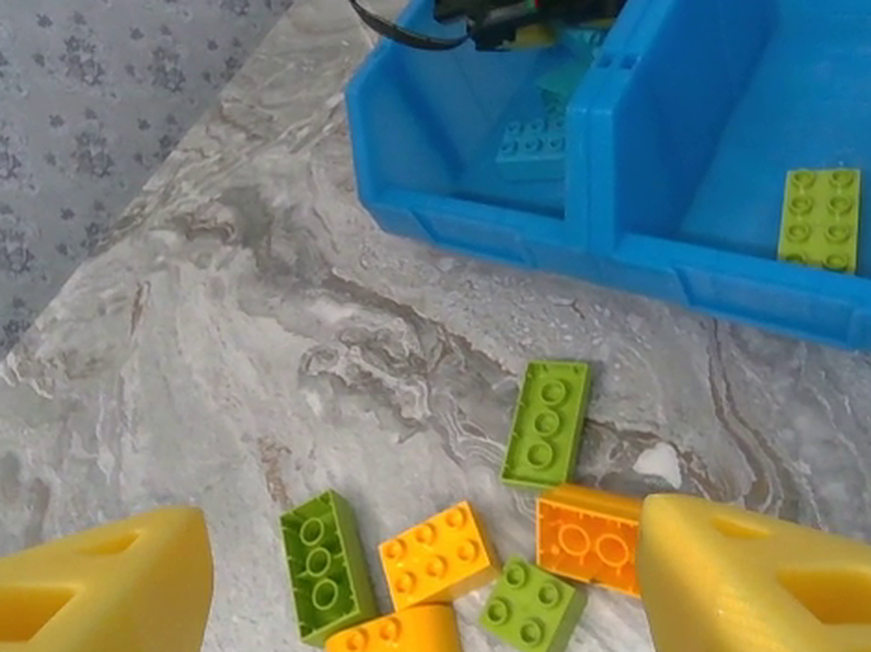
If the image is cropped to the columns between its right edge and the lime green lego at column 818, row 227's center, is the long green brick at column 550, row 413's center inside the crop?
no
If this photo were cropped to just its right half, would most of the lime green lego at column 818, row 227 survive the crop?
yes
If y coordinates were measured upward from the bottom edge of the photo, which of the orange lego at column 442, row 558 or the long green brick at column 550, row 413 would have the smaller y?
the orange lego
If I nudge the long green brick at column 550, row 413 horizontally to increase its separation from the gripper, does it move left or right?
right
